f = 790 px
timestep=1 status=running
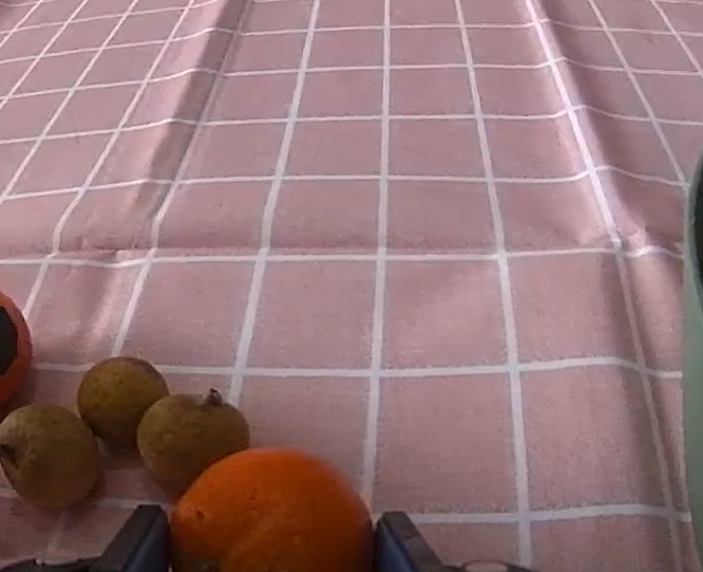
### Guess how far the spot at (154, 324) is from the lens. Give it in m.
Around 0.241 metres

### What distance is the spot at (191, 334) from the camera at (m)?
Around 0.237 metres

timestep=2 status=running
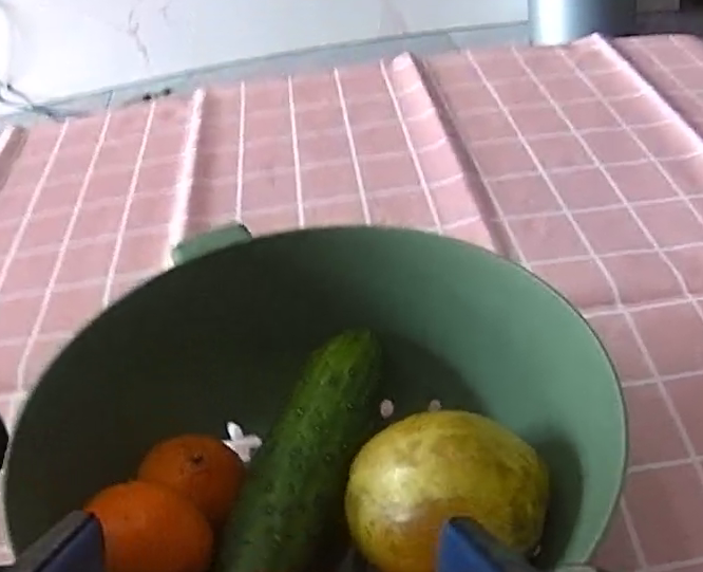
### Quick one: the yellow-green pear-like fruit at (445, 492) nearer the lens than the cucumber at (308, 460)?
Yes

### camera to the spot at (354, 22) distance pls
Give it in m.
Around 1.767 metres

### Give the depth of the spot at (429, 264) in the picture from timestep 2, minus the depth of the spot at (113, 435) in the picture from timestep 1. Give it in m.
0.113 metres

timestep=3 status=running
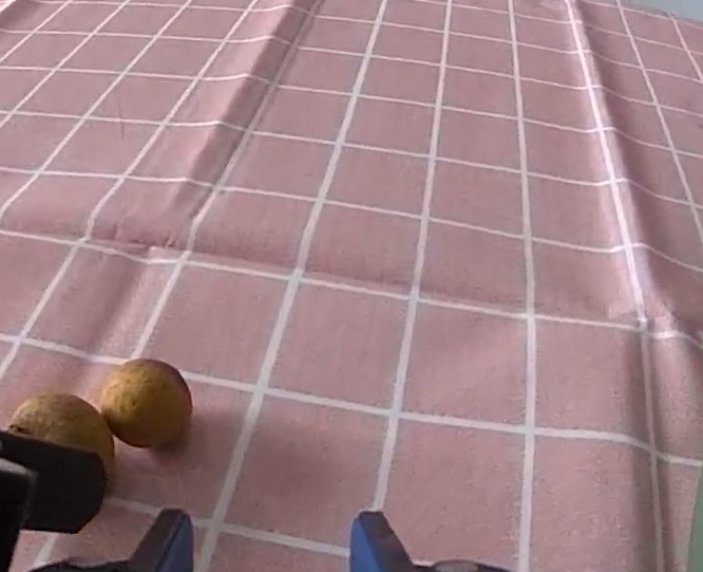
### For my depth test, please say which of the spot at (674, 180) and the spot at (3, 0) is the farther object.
The spot at (3, 0)

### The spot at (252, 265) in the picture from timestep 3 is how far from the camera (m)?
Around 0.265 metres

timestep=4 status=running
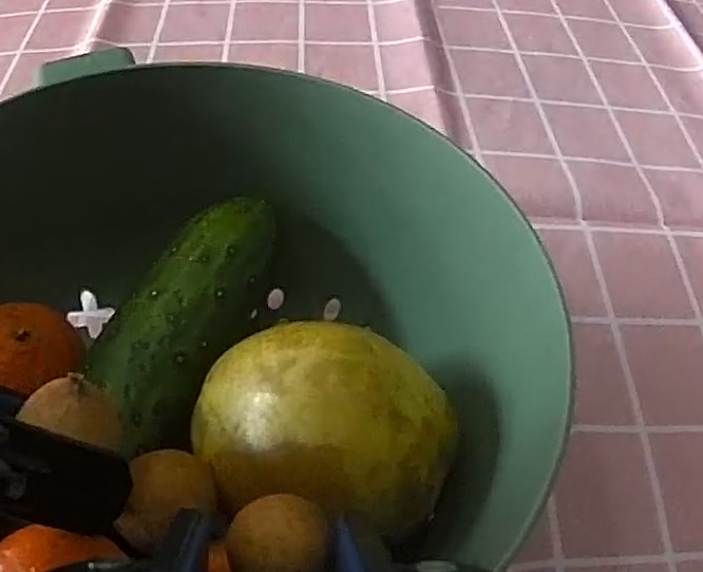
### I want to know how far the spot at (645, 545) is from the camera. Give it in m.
Around 0.226 metres

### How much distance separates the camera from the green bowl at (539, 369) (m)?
Around 0.182 metres

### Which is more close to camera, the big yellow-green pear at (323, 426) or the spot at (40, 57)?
The big yellow-green pear at (323, 426)

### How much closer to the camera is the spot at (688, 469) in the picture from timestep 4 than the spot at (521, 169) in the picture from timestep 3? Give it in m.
0.083 metres

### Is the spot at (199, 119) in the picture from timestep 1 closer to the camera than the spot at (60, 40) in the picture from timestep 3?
Yes

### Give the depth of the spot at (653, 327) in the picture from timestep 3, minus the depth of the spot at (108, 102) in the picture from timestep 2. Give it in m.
-1.483 metres

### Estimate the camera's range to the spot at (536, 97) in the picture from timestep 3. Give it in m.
Around 0.380 metres

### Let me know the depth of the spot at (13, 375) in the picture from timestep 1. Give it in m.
Around 0.207 metres

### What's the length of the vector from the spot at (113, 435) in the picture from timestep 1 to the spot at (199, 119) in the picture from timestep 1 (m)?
Around 0.177 metres

